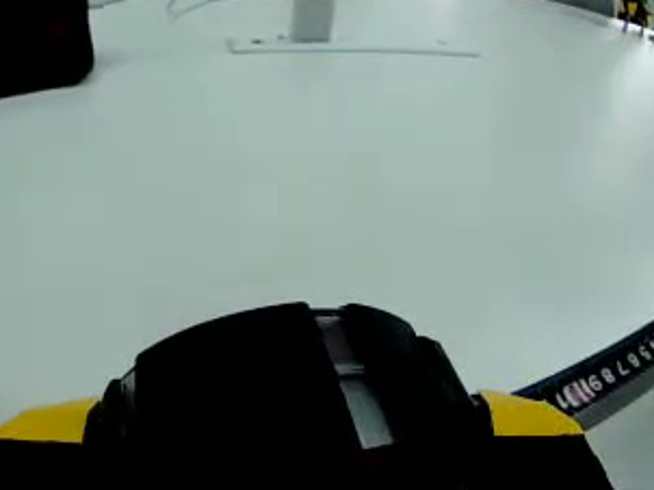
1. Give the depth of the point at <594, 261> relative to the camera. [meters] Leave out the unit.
0.247
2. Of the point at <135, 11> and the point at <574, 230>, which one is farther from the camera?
point at <135, 11>
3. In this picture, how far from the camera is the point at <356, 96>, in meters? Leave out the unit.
0.377
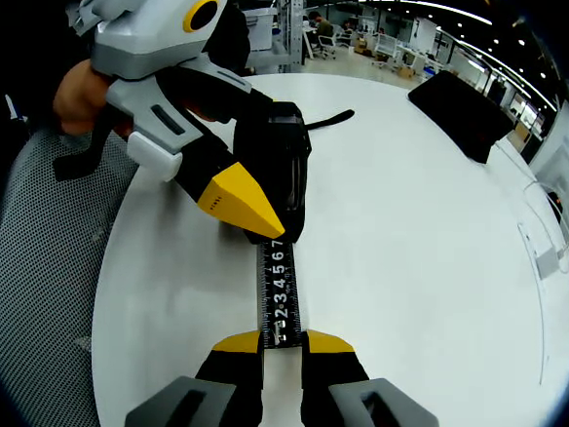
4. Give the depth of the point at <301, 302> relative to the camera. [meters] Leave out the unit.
0.133
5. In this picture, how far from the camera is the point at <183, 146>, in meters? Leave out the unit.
0.092
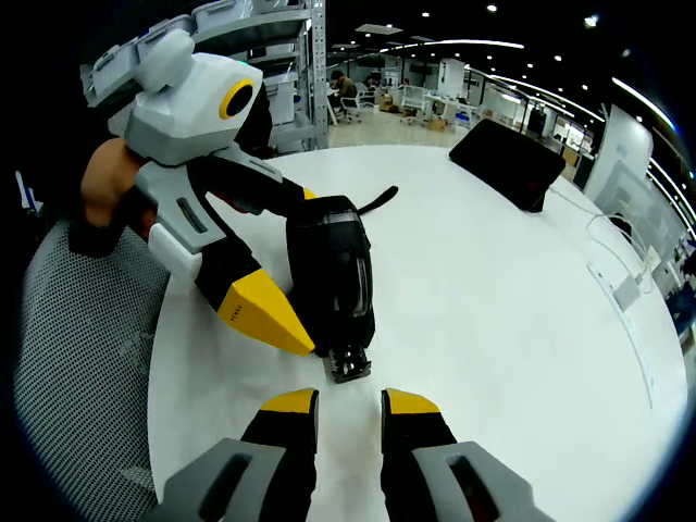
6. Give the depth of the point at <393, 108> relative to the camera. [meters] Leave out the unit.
3.581
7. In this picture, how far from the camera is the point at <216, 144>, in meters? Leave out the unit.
0.111
